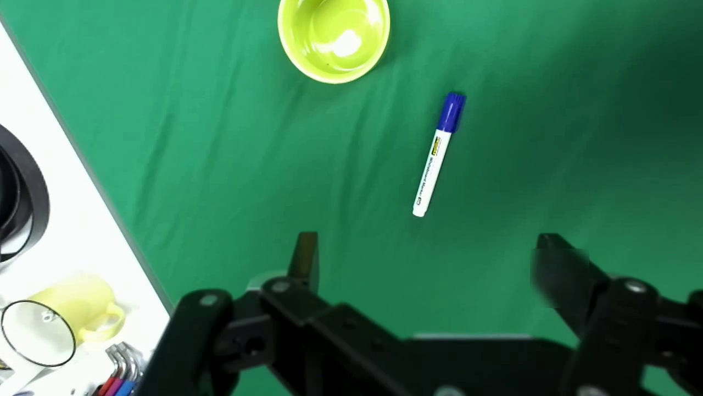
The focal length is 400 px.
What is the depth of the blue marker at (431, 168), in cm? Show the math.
Real span ≈ 13.1 cm
Edge pixels: (416, 215), (457, 94)
Span in pixels = √((457 - 416)² + (215 - 94)²) = 128 px
Depth = focal length · real span / span in pixels = 400 · 13.1 / 128 = 40.9 cm
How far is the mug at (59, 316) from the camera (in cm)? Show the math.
Real span ≈ 8.1 cm
Edge pixels: (44, 289), (76, 347)
Span in pixels = √((76 - 44)² + (347 - 289)²) = 66 px
Depth = focal length · real span / span in pixels = 400 · 8.1 / 66 = 49.1 cm
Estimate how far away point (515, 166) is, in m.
0.415
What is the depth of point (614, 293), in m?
0.111
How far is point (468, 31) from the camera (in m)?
0.380
